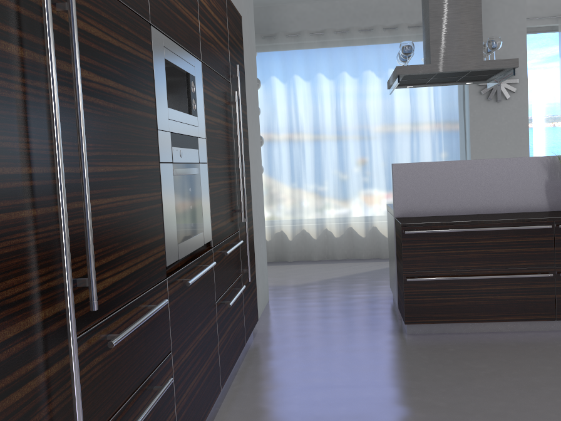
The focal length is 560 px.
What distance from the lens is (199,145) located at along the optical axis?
2.84m

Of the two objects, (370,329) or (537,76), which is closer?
(370,329)

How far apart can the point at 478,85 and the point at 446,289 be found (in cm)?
399

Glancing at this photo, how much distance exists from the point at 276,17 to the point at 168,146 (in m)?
5.71

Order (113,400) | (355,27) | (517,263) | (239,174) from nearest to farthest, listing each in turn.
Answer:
(113,400), (239,174), (517,263), (355,27)

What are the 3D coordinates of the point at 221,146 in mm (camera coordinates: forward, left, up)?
(3375, 355, 390)

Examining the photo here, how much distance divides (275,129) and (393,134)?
1.60 m

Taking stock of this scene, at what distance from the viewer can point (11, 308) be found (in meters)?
1.20

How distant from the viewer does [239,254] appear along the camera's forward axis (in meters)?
3.79

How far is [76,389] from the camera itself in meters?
1.38

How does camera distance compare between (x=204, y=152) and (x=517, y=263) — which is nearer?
(x=204, y=152)

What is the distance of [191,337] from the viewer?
255 cm

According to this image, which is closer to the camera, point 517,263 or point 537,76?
point 517,263

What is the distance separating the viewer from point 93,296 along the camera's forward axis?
149 centimetres

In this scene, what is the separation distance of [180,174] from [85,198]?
0.98 meters

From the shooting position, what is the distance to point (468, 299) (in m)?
4.10

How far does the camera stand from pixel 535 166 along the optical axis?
14.5ft

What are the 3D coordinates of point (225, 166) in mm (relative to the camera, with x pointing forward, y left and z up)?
(3460, 340, 275)

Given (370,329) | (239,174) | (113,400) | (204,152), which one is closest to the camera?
(113,400)

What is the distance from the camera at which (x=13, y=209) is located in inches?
48.2

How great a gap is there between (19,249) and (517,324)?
3807 millimetres

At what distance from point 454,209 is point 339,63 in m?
3.56

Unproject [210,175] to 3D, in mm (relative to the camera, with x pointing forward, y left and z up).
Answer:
(3054, 382, 191)
